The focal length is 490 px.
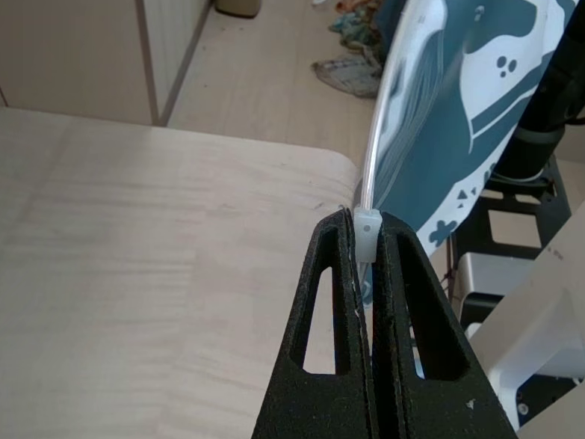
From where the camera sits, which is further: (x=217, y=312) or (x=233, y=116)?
(x=233, y=116)

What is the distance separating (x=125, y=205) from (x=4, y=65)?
15.6 cm

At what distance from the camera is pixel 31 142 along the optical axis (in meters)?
0.417

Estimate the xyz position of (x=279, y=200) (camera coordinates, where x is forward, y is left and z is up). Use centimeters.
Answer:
(40.4, 1.0, 1.5)

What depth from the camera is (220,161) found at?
1.397ft

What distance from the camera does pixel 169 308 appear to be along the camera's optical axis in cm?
33.1

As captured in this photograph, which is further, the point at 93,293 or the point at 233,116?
the point at 233,116

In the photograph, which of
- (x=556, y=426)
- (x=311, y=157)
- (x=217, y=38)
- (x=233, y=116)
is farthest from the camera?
(x=217, y=38)

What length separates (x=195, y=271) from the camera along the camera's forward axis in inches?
13.88

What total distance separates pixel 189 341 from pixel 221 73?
1483 mm

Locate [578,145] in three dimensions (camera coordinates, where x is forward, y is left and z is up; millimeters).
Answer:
(1550, -942, 243)

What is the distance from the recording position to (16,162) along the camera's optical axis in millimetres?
401

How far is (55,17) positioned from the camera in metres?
0.375

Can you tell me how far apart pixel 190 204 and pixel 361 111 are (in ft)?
4.431

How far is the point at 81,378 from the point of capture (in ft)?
0.969

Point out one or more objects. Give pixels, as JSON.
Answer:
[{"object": "white slider", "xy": [368, 230]}]

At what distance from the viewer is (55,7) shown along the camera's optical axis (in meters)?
0.367

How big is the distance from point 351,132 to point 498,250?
1103mm
